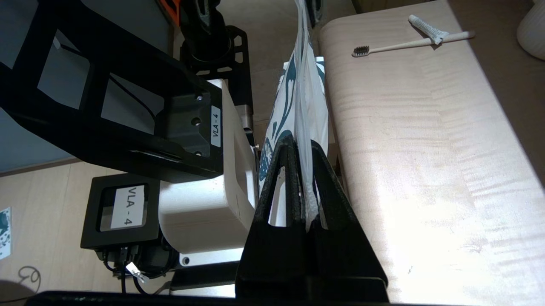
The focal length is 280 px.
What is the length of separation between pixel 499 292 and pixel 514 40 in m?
0.353

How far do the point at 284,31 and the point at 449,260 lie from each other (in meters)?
1.454

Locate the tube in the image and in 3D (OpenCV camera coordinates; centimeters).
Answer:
(427,29), at (23.4, -18.9, 41.6)

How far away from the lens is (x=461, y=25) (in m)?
0.423

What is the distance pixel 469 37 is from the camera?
40.9cm

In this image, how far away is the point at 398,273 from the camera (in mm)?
302

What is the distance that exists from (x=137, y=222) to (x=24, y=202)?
4.490 feet

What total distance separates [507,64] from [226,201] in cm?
43.3

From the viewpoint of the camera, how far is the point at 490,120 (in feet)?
1.165

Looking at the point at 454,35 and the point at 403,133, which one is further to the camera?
the point at 454,35

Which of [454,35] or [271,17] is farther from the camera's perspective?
[271,17]

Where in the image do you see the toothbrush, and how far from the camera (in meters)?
(408, 45), 0.420 meters

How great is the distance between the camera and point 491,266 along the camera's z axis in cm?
29.0

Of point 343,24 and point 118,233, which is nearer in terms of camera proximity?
point 118,233

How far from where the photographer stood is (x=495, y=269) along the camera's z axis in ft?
0.947

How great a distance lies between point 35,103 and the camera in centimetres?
13.9

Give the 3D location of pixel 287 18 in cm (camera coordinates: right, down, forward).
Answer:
(7.1, -76.1, 154.7)

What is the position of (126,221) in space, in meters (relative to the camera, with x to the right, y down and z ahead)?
(-0.237, 0.109, 0.436)

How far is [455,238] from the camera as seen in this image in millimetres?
307
